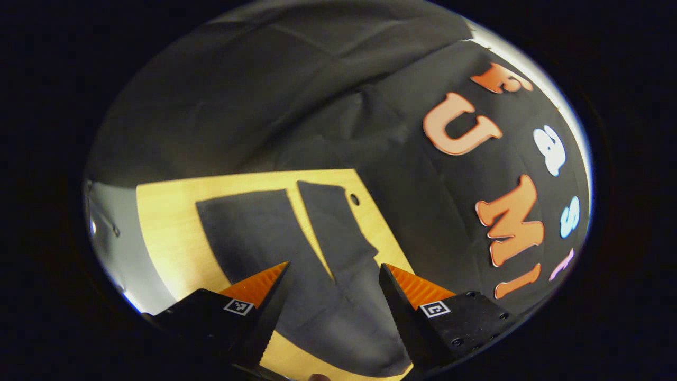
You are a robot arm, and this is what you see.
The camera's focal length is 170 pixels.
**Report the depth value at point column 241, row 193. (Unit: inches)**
About 13 in from the camera.

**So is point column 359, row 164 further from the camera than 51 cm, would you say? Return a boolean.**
True

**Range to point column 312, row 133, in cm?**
It's about 87 cm away.

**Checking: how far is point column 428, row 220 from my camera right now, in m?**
I'd estimate 0.70 m.

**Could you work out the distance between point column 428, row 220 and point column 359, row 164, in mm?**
Around 500 mm.

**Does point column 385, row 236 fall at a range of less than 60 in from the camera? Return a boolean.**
True

